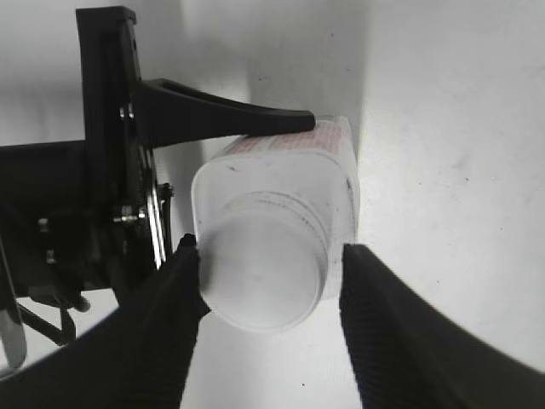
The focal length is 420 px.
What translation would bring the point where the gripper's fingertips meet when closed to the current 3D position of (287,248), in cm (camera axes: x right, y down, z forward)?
(0.4, -1.0, -1.2)

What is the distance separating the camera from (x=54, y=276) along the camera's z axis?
144 millimetres

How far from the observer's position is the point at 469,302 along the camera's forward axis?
24.1 cm

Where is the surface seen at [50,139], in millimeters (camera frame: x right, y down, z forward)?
(-139, -31, 262)

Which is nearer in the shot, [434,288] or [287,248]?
[287,248]

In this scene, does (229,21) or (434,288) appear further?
(434,288)

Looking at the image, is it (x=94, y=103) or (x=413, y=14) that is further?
(x=413, y=14)

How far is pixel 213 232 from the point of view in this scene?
11.4 centimetres

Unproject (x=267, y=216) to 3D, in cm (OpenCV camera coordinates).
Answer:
(-0.2, 0.7, 11.4)

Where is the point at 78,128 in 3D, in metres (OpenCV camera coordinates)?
(-0.118, -0.037, 0.254)

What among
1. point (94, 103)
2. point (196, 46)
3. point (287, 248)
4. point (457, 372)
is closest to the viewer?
point (457, 372)

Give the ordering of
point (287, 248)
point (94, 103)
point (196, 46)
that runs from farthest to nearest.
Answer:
point (196, 46) > point (94, 103) > point (287, 248)

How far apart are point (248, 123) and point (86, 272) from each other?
7.9cm

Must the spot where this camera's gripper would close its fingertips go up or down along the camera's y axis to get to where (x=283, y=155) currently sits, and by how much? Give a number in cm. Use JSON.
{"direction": "up", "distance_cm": 3.6}

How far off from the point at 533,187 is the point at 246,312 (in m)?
0.171

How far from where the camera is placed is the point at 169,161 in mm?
252

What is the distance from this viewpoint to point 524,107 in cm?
20.0

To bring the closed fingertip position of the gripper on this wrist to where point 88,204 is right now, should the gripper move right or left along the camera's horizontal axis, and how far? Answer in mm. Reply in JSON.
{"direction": "left", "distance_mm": 62}

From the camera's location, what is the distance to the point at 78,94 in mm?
247

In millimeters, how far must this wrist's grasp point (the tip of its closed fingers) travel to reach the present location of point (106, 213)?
64

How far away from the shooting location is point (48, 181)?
14.0 centimetres

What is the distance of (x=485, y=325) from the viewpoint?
243 millimetres

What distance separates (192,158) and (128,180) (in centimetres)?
9.5

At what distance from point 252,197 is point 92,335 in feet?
0.197

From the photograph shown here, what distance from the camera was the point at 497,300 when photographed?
236 mm

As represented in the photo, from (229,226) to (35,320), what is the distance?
0.142m

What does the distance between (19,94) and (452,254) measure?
271 millimetres
